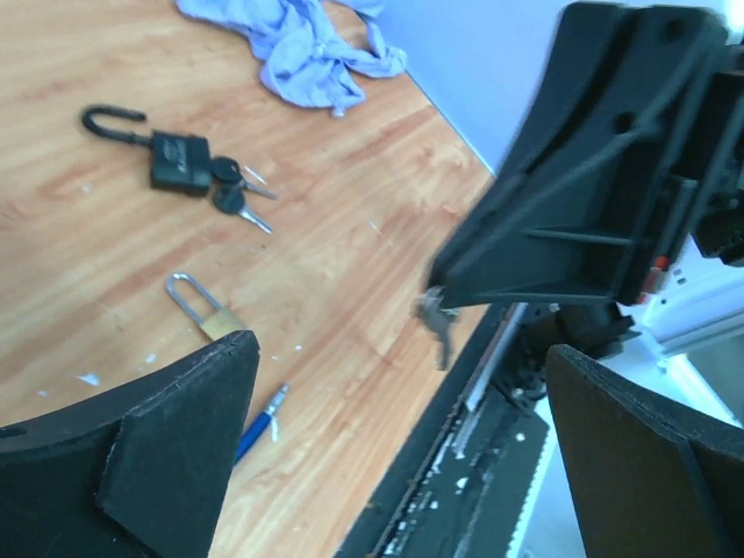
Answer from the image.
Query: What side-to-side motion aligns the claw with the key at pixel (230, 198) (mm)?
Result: The sideways correction needed to align the end effector with the key at pixel (230, 198) is 165 millimetres left.
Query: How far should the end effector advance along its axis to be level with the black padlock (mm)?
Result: The gripper's remaining advance to be level with the black padlock is 288 millimetres.
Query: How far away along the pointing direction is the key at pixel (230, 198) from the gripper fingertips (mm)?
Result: Measured along the approach axis, the fingertips are short of the key at pixel (230, 198) by 279 millimetres.
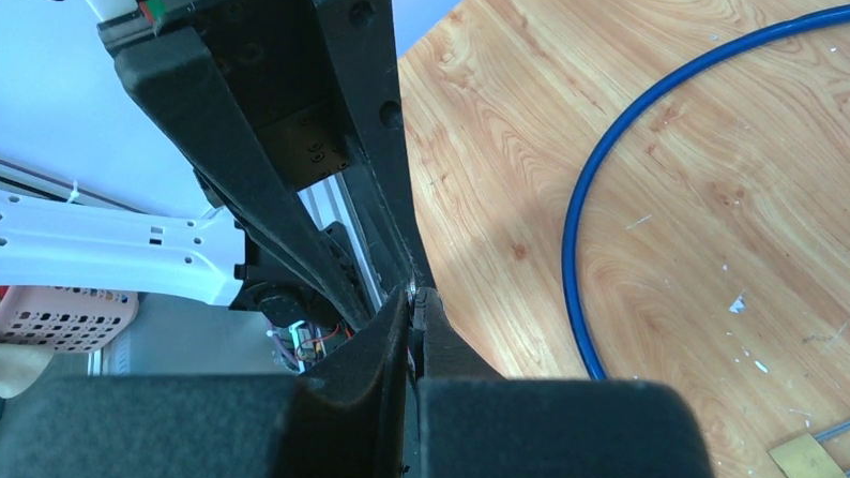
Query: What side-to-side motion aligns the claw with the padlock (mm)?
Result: The sideways correction needed to align the end effector with the padlock is 222 millimetres right.
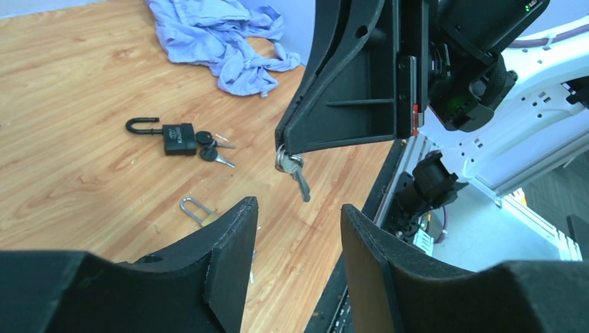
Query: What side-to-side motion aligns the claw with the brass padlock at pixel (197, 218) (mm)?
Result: The sideways correction needed to align the end effector with the brass padlock at pixel (197, 218) is 153 millimetres left.
